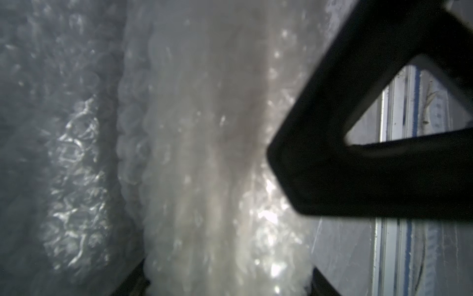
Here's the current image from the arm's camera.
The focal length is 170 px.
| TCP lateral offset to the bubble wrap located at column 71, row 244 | Left by 6.5 centimetres. |
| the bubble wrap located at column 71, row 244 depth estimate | 6.7 centimetres. |
